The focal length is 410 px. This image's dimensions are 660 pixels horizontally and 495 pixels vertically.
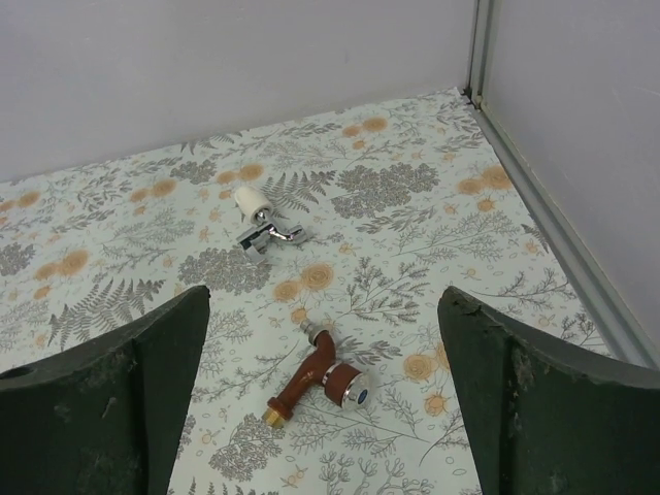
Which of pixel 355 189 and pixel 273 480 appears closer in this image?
pixel 273 480

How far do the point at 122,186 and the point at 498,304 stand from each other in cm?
60.3

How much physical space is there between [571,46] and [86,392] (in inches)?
21.51

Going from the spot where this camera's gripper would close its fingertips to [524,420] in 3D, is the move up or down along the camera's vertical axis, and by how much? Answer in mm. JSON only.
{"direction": "down", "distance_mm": 20}

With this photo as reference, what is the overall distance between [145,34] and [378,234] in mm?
450

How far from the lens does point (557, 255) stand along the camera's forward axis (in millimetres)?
462

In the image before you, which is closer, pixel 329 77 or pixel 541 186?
pixel 541 186

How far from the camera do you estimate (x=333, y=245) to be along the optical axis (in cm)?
51.6

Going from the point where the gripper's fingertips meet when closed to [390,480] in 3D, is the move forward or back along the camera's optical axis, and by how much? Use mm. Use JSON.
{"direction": "forward", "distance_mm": 197}

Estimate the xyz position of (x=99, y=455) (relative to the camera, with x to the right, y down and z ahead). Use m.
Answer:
(-0.045, 0.040, 0.078)

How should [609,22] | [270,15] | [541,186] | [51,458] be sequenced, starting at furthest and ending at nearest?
[270,15] > [541,186] > [609,22] > [51,458]

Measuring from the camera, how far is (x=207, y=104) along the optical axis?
2.240 ft

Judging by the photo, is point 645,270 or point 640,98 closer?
point 640,98

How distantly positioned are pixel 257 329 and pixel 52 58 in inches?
20.39

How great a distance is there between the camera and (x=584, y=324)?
400 mm

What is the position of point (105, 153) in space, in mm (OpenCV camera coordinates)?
(-406, -175, 730)

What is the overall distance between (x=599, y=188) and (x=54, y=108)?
0.796 metres

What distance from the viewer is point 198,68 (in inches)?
25.00

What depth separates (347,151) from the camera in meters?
0.628

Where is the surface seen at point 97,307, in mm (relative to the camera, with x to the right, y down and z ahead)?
(-300, 76, 520)

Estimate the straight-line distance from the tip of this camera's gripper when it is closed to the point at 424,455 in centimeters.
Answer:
27.6

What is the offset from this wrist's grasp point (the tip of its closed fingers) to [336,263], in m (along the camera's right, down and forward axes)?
(0.012, 0.000, 0.349)

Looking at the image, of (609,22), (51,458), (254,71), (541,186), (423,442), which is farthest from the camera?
(254,71)

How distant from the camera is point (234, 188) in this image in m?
0.619

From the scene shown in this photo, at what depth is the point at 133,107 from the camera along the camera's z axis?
670mm

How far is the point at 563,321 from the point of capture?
1.331 feet

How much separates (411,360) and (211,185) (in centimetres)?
41.0
